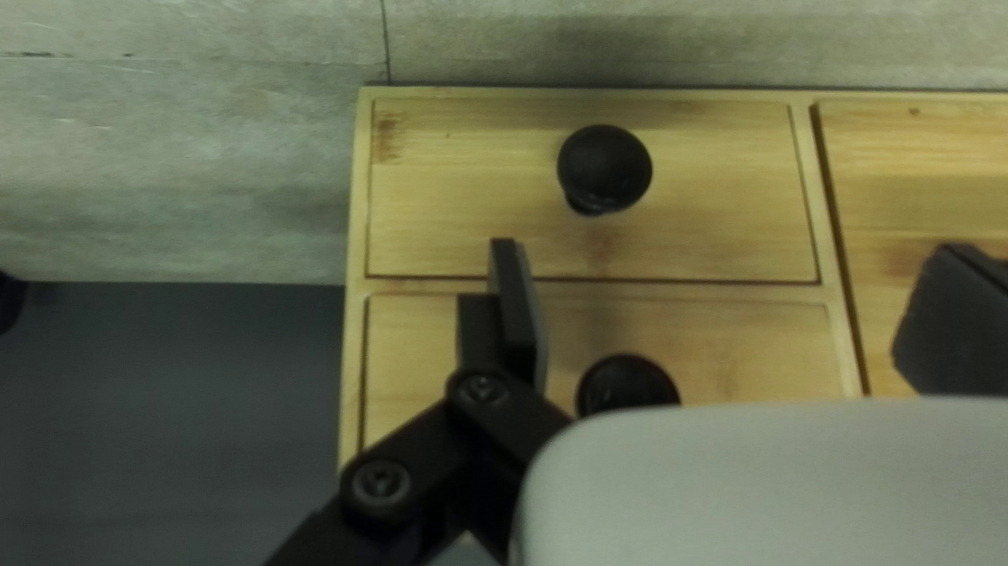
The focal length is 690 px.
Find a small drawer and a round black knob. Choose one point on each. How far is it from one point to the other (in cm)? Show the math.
Small drawer: pixel (465, 189), depth ≈ 24.0 cm
Round black knob: pixel (603, 155), depth ≈ 22.3 cm
Difference across the image ≈ 4.4 cm
Depth difference = 24.0 - 22.3 = 1.7 cm
Distance = sqrt(difference across the image^2 + depth difference^2) = sqrt(4.4^2 + 1.7^2) = 4.7 cm
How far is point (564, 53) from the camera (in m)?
0.244
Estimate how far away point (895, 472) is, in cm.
7.2
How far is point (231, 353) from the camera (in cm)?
55.2
